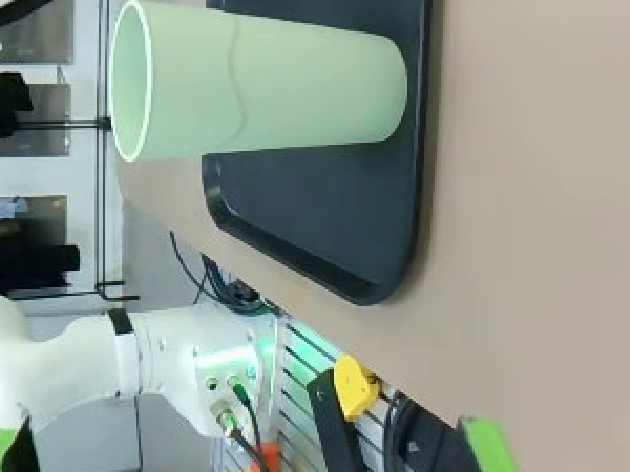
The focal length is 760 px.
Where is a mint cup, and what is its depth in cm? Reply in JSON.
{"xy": [206, 82], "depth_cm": 37.4}
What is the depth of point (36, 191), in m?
4.070
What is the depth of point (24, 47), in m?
3.948
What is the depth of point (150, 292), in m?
3.964
